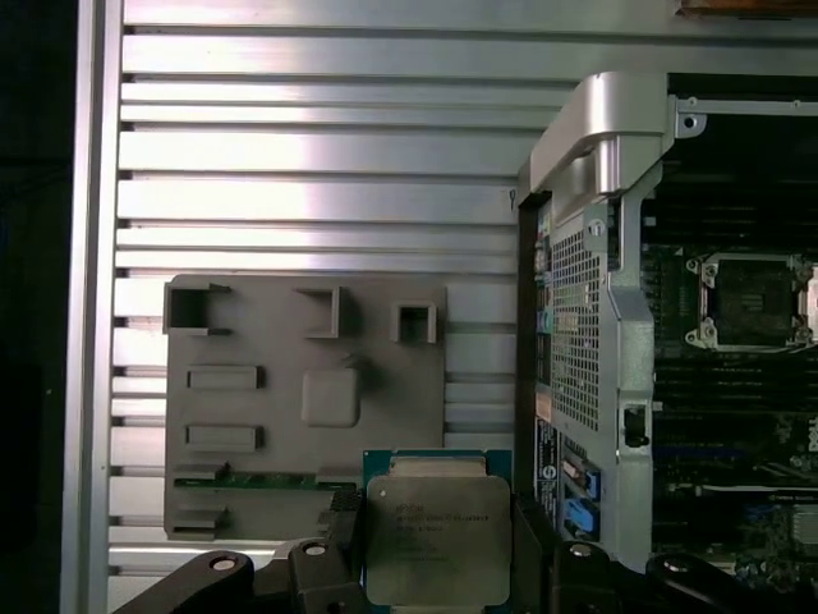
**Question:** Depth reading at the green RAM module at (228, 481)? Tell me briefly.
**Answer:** It's 38.0 cm away.

